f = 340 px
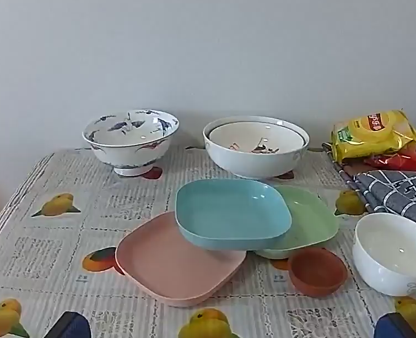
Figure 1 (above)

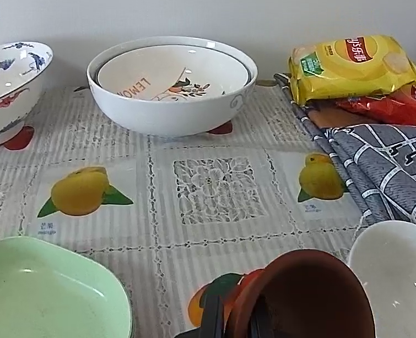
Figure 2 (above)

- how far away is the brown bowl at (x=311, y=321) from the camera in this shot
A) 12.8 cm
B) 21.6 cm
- A
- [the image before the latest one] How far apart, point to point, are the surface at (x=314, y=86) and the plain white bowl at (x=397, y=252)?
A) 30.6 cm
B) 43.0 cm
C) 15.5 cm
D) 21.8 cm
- B
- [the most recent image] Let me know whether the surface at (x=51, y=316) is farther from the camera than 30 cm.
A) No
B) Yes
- A
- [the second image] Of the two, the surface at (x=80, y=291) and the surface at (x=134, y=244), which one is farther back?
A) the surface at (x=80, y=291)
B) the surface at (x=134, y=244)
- B
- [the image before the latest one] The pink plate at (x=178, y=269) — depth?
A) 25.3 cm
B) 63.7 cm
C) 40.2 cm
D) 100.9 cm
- C
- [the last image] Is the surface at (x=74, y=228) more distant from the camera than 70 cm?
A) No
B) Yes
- A
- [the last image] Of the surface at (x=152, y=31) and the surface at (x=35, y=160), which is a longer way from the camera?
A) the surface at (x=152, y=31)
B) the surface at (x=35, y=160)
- A
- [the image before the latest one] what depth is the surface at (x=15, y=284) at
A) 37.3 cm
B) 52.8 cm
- A
